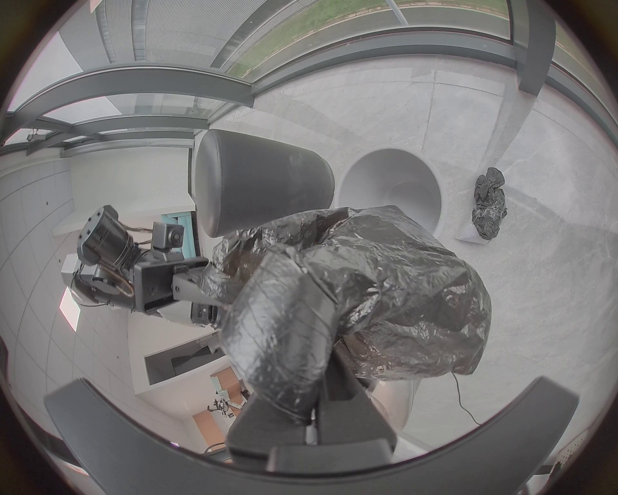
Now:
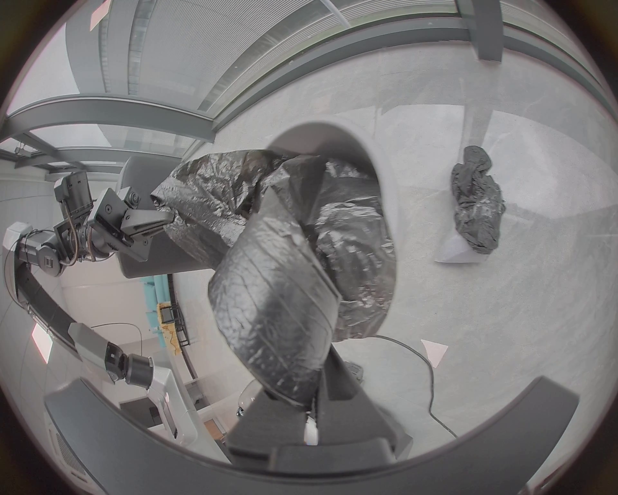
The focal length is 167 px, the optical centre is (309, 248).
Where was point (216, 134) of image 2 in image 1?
[255, 98]
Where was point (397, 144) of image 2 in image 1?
[442, 149]
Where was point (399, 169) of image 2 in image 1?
[441, 168]
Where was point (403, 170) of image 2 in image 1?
[443, 170]
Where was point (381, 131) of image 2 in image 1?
[431, 134]
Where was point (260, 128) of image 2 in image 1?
[312, 102]
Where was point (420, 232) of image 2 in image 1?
[448, 216]
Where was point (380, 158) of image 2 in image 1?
[444, 190]
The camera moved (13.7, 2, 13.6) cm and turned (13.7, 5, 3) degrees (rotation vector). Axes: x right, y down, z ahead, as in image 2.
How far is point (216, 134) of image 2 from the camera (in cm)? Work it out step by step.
In image 1: (255, 98)
Lens distortion: too large to triangulate
Estimated depth ≈ 96.1 cm
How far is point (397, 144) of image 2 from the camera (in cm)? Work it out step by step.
In image 1: (442, 149)
Lens distortion: too large to triangulate
Estimated depth ≈ 29.6 cm
